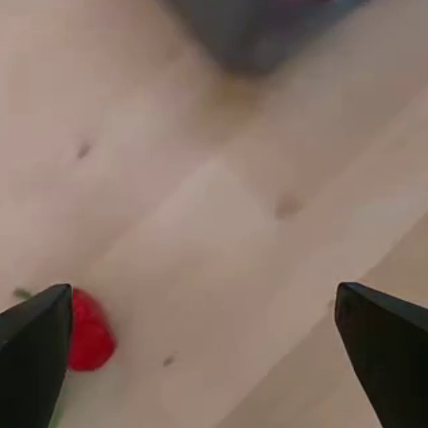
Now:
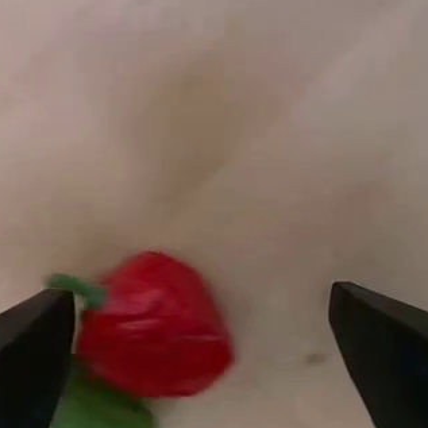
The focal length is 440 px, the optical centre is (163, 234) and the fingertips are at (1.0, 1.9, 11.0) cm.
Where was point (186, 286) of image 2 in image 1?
[92, 307]
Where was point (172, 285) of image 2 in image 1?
[85, 304]
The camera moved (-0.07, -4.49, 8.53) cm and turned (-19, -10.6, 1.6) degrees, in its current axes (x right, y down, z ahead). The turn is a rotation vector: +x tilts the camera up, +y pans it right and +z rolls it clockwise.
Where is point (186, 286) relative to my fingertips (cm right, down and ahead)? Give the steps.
Same point in image 1: (92, 307)
Lens distortion: small
With the camera's turn undone = (92, 307) rotated by (19, 10.6, -1.6) degrees = (175, 160)
Parallax in y = 160 - 286 = -126 px
Pixels from centre = 160 - 234 = -74 px
Depth = (focal length * move down - pixels from centre * move ahead) / parallax = (440 * (-4.49) - (-74) * 8.53) / (-126) = (-1975.6 - (-631.22)) / (-126) = -1344.38 / (-126) = 10.7 cm
Right of the camera = (x - centre x) * depth / focal length = (186 - 163) * 10.7 / 440 = 0.6 cm
Down from the camera = (y - centre y) * depth / focal length = (286 - 234) * 10.7 / 440 = 1.3 cm
From the fingertips = (right, down, depth) - fingertips = (0.6, 1.3, 10.7) - (1.0, 1.9, 11.0) = (-0.4, -0.6, -0.3) cm
Is that point where the fingertips would close? yes
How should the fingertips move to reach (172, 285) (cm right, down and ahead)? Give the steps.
Same point in image 1: (85, 304)
Lens distortion: small
With the camera's turn undone = (85, 304) rotated by (19, 10.6, -1.6) degrees = (168, 157)
Parallax in y = 157 - 285 = -128 px
Pixels from centre = 157 - 234 = -77 px
Depth = (focal length * move down - pixels from centre * move ahead) / parallax = (440 * (-4.49) - (-77) * 8.53) / (-128) = (-1975.6 - (-656.81)) / (-128) = -1318.79 / (-128) = 10.3 cm
Right of the camera = (x - centre x) * depth / focal length = (172 - 163) * 10.3 / 440 = 0.2 cm
Down from the camera = (y - centre y) * depth / focal length = (285 - 234) * 10.3 / 440 = 1.2 cm
From the fingertips = (right, down, depth) - fingertips = (0.2, 1.2, 10.3) - (1.0, 1.9, 11.0) = (-0.8, -0.7, -0.7) cm
Is that point where the fingertips would close? yes
